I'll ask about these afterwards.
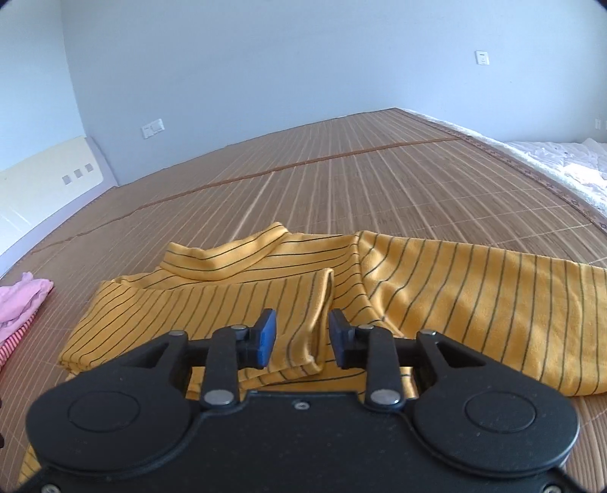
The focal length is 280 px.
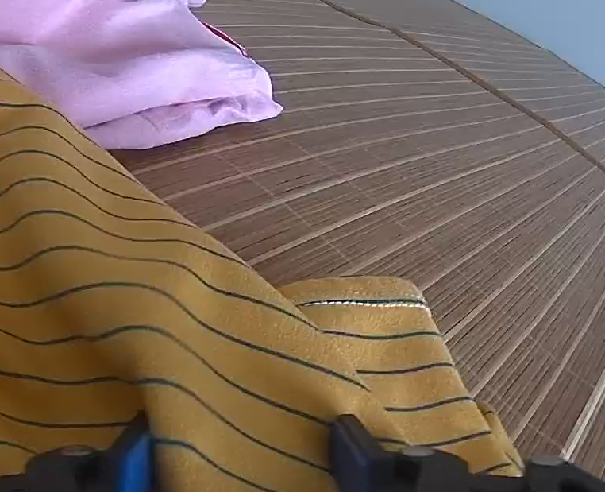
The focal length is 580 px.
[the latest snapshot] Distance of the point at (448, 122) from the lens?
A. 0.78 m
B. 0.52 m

B. 0.52 m

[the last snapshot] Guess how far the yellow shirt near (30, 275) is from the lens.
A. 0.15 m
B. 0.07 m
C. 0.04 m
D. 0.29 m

A. 0.15 m

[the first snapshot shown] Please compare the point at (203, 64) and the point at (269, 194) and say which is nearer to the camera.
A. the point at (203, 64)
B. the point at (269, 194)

B. the point at (269, 194)

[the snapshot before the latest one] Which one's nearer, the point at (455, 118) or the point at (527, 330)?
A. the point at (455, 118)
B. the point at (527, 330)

B. the point at (527, 330)

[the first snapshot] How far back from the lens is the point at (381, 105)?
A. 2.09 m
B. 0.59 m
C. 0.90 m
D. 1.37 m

D. 1.37 m

